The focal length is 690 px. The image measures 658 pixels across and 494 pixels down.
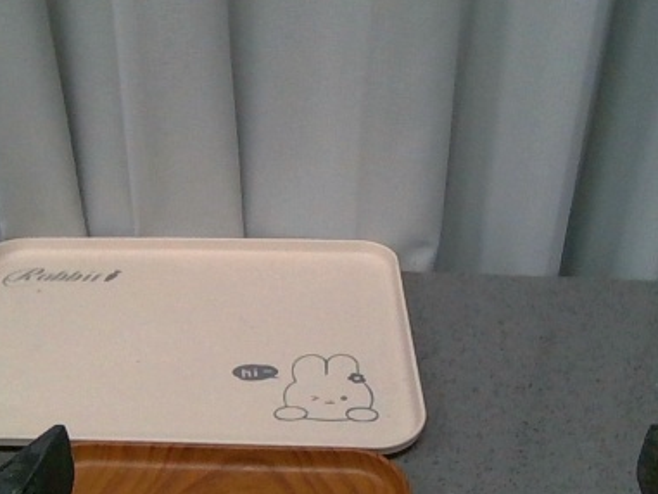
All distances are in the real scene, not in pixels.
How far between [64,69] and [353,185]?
10.36 inches

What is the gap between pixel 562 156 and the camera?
1.924 feet

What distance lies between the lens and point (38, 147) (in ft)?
1.900

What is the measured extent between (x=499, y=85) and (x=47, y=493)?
54.4cm

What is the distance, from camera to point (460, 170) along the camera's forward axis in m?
0.614

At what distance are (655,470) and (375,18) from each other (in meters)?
0.487

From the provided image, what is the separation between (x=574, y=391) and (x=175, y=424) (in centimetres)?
27.5

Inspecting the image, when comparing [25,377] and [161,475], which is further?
[25,377]

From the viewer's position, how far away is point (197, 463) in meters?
0.405

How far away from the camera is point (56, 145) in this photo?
584mm

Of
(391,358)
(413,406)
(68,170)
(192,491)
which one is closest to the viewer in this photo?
(192,491)

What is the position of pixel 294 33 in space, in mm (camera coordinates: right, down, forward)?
(-28, -167, 549)

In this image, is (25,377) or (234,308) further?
(234,308)

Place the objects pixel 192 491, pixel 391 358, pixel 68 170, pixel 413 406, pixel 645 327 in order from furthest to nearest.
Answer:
pixel 68 170
pixel 645 327
pixel 391 358
pixel 413 406
pixel 192 491

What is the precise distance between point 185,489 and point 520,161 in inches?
15.16

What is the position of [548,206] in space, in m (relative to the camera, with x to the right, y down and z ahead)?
(0.188, -0.034, 0.610)

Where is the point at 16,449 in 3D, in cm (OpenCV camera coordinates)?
(-19.9, 12.9, 41.7)

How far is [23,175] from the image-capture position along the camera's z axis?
59.0 centimetres

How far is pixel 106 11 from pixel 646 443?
0.539m

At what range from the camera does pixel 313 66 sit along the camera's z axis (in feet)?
1.836

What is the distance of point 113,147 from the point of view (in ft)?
1.959

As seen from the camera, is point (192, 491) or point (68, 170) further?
point (68, 170)

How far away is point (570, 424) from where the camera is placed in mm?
454
